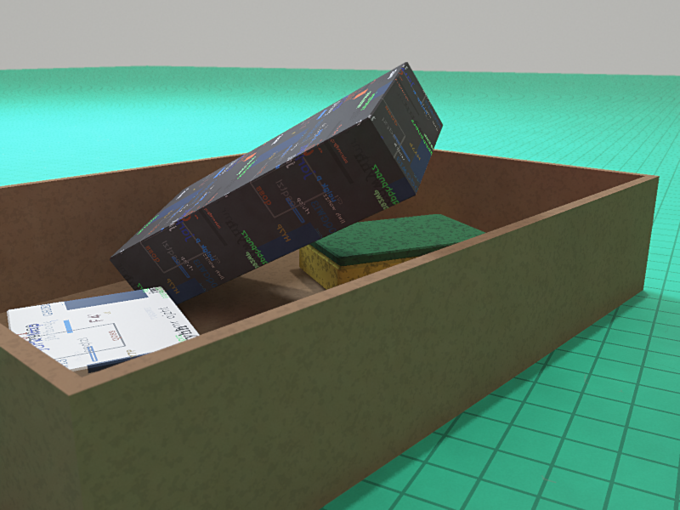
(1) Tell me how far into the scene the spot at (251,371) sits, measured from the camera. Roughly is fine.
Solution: ~19 cm
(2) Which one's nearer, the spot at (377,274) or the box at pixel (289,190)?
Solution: the spot at (377,274)
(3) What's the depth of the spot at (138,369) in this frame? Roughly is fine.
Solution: ~16 cm
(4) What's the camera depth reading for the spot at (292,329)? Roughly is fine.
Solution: ~20 cm
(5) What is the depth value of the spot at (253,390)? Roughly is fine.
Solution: ~19 cm
